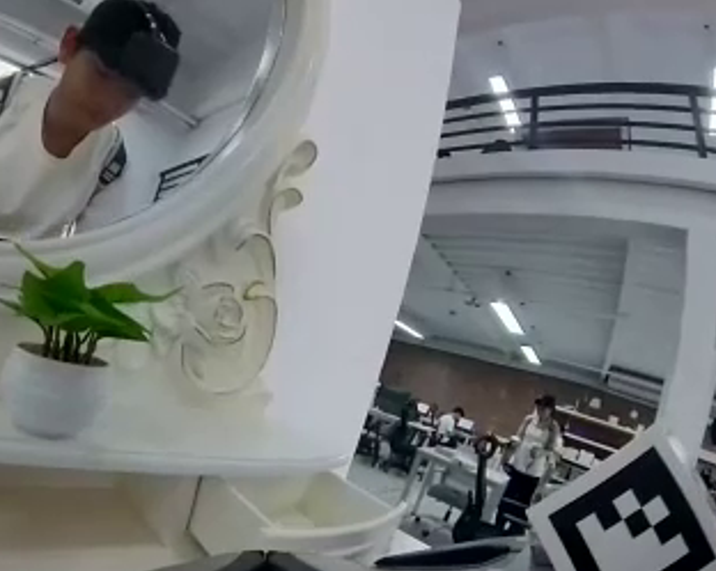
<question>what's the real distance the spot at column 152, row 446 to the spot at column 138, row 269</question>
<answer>Looks like 15.2cm.</answer>
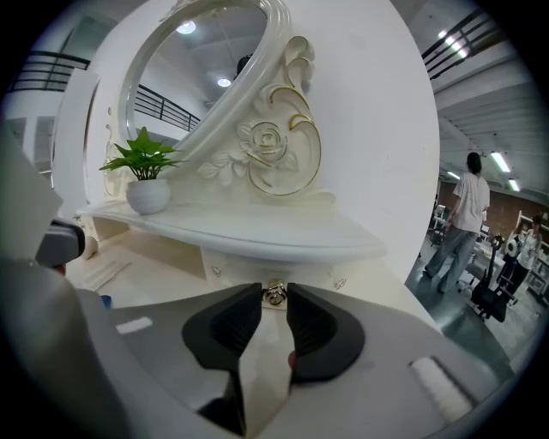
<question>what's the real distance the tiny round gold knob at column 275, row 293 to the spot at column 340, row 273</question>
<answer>Looks like 6.7cm.</answer>
